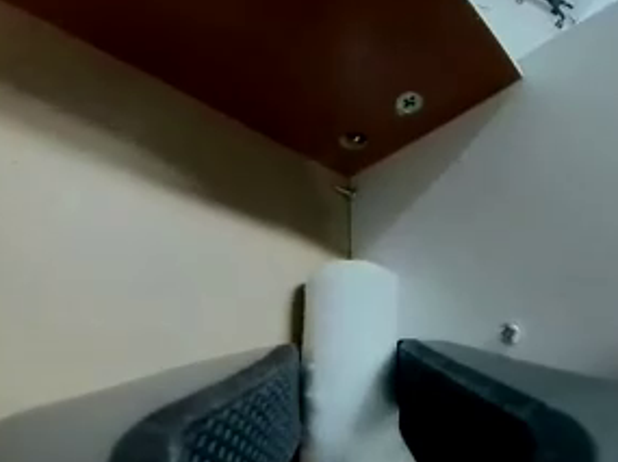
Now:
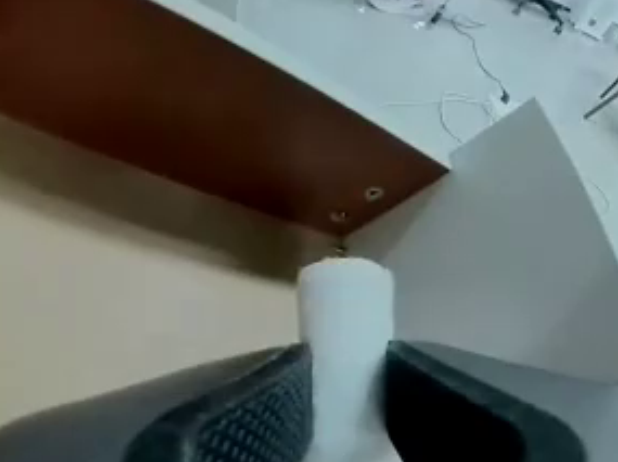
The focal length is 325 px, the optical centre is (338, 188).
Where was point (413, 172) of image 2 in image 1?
[476, 76]
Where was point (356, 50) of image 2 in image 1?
hidden
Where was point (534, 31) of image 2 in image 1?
[536, 22]
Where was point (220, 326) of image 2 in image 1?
[176, 281]
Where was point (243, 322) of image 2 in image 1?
[213, 278]
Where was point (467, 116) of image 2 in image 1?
hidden
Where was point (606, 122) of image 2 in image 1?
hidden
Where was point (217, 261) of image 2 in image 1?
[181, 185]
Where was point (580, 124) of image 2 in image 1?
hidden
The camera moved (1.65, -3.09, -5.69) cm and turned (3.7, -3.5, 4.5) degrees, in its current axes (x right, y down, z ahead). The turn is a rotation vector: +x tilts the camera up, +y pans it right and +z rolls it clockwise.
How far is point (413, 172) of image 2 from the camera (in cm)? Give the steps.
Same point in image 1: (476, 76)
Lens distortion: too large to triangulate
Depth ≈ 18.0 cm
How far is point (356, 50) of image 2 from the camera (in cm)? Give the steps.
Same point in image 1: hidden, so can't triangulate
Depth ≈ 116.7 cm
